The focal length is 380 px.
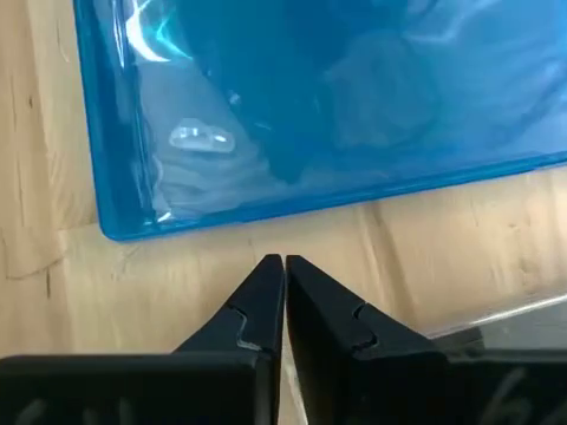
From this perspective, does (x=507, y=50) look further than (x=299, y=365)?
Yes

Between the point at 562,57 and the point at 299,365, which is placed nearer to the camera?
the point at 299,365

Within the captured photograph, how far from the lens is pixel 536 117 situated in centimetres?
12.9

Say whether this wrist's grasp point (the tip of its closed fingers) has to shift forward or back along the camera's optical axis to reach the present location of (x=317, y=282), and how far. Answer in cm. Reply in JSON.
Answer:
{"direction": "back", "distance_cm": 2.3}

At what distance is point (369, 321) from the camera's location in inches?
2.73

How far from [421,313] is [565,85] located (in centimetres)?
8.8

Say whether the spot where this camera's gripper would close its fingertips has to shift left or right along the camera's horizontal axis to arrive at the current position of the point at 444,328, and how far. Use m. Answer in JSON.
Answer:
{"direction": "right", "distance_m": 0.046}

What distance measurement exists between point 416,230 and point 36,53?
0.446 ft

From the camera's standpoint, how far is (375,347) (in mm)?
60

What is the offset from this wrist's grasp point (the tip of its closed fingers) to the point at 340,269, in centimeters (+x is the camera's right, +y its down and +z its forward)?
(1.5, 0.0, 0.9)

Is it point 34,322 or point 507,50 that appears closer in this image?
point 34,322

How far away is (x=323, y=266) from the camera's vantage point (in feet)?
0.389

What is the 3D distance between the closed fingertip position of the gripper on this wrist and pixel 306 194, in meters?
0.026

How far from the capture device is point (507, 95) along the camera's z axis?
0.424 ft

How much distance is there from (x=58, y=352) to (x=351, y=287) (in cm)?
9.0

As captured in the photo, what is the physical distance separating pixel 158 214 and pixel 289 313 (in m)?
0.051

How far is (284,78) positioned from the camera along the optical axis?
12.4 cm

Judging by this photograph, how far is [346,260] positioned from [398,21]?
0.081 meters

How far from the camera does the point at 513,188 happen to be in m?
0.126

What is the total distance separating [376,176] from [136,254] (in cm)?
7.8

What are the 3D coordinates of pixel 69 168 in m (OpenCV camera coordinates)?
(-0.068, -0.014, 0.116)

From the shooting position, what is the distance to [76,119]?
0.118m

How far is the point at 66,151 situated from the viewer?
11.7 centimetres

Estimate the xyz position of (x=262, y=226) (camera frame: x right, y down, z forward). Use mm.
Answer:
(-7, 4, 119)

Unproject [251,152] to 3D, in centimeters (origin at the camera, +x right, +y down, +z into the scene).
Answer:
(-1.0, -1.9, 12.1)
